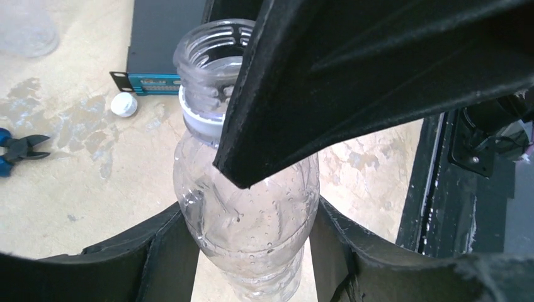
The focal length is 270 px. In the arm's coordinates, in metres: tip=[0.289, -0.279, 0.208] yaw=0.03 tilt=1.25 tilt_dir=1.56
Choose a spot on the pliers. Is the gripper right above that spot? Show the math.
Pliers: at (19, 147)
Going straight down, the gripper lands at: (257, 197)
Error right in the picture ≈ -0.252 m
Error up in the picture ≈ 0.085 m
Picture right, in the arm's axes = (cos(yaw), sin(yaw)) = (cos(0.03), sin(0.03)) = (1.000, 0.030)
Picture up, in the arm's axes = (-sin(yaw), cos(yaw)) = (-0.030, 1.000)
Move = error right * picture right + error up * picture up = -0.252 * (1.000, 0.030) + 0.085 * (-0.030, 1.000) = (-0.255, 0.077) m
New position = tip + move = (0.289, -0.279) + (-0.255, 0.077) = (0.034, -0.202) m
Length of the move = sqrt((-0.255)^2 + 0.077^2) = 0.266 m
Lined up (within 0.02 m)? 0.266 >= 0.02, so no
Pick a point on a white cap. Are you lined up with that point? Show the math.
White cap: at (123, 102)
Going straight down, the gripper lands at: (257, 197)
Error right in the picture ≈ -0.163 m
Error up in the picture ≈ 0.162 m
Picture right, in the arm's axes = (cos(yaw), sin(yaw)) = (cos(0.03), sin(0.03)) = (1.000, 0.030)
Picture up, in the arm's axes = (-sin(yaw), cos(yaw)) = (-0.030, 1.000)
Move = error right * picture right + error up * picture up = -0.163 * (1.000, 0.030) + 0.162 * (-0.030, 1.000) = (-0.168, 0.157) m
New position = tip + move = (0.289, -0.279) + (-0.168, 0.157) = (0.121, -0.122) m
Length of the move = sqrt((-0.168)^2 + 0.157^2) = 0.230 m
Lined up (within 0.02 m)? 0.230 >= 0.02, so no
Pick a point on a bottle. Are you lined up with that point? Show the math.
Bottle: at (249, 224)
Going straight down, the gripper lands at: (257, 197)
Error right in the picture ≈ -0.008 m
Error up in the picture ≈ -0.024 m
Picture right, in the arm's axes = (cos(yaw), sin(yaw)) = (cos(0.03), sin(0.03)) = (1.000, 0.030)
Picture up, in the arm's axes = (-sin(yaw), cos(yaw)) = (-0.030, 1.000)
Move = error right * picture right + error up * picture up = -0.008 * (1.000, 0.030) + (-0.024) * (-0.030, 1.000) = (-0.007, -0.024) m
New position = tip + move = (0.289, -0.279) + (-0.007, -0.024) = (0.282, -0.303) m
Length of the move = sqrt((-0.007)^2 + (-0.024)^2) = 0.025 m
Lined up (within 0.02 m)? 0.025 >= 0.02, so no
